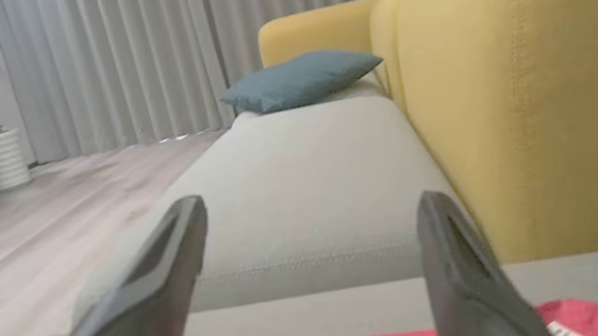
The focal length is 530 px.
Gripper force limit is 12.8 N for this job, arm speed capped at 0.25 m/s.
Question: Judging from the image, how far is the teal cushion at (299,79) from the yellow backrest at (581,64)? In m, please.
Answer: Around 1.31 metres.

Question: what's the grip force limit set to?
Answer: 12.8 N

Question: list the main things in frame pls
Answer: sofa, pillow, curtains, floor, white ribbed object, red item, gripper fingers

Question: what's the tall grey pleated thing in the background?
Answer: It's a curtain.

Question: How far is the spot at pixel (502,328) from where the picture was taken? In m, please.
Answer: Around 0.07 metres.

Question: I'd like to know which is nearer the camera: the teal cushion at (299,79) or the spot at pixel (247,157).
Answer: The spot at pixel (247,157).

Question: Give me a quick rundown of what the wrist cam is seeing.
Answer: The view looks along a sofa with a pale grey seat and yellow upholstery, with a pillow resting toward the far end. Grey curtains hang behind it over a wood-look floor, and a white ribbed object sits at the left edge. Two dark gripper fingers are in the foreground, with something red at the bottom.

Question: Between the spot at pixel (502,328) and the spot at pixel (247,157), how far is it? In m, please.
Answer: Around 1.05 metres.

